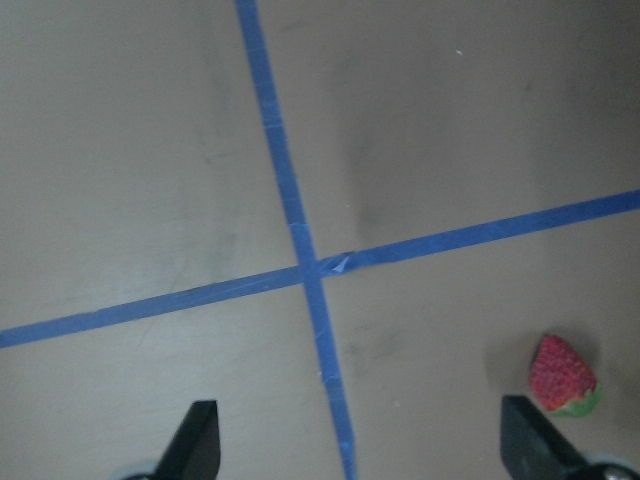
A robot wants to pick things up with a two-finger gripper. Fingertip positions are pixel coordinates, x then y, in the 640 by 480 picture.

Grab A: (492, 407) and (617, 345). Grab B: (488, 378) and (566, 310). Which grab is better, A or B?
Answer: A

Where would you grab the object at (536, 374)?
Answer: [[513, 401], [590, 335]]

